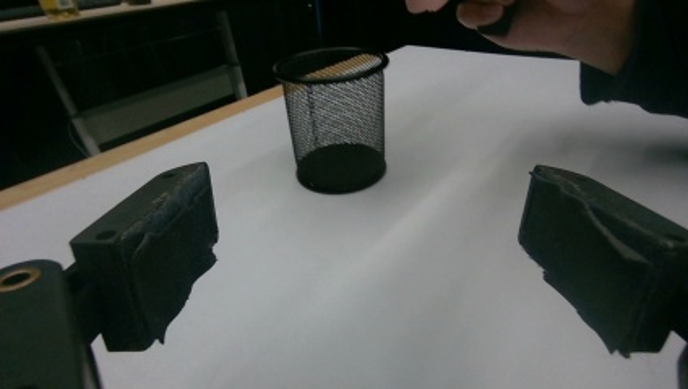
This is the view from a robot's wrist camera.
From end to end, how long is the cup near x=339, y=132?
About 125 millimeters.
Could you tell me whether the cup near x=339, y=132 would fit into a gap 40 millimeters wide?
No.
